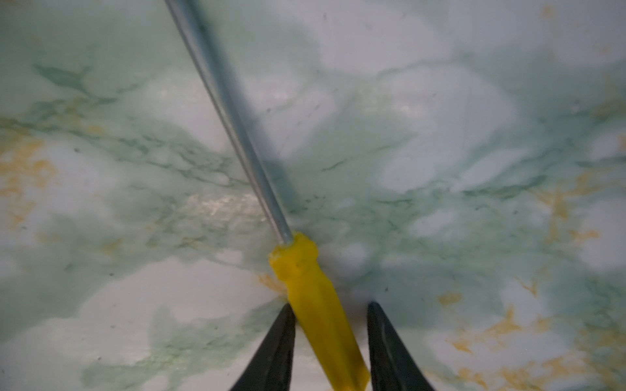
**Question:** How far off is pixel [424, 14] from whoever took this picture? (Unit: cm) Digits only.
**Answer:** 6.2

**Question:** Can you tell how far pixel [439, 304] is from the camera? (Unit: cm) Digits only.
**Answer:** 9.3

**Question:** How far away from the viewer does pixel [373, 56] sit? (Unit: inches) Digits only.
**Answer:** 2.5

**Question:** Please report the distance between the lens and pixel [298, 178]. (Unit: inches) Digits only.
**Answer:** 3.0

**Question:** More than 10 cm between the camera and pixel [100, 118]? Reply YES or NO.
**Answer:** NO

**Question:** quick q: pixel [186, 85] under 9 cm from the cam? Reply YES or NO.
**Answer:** YES

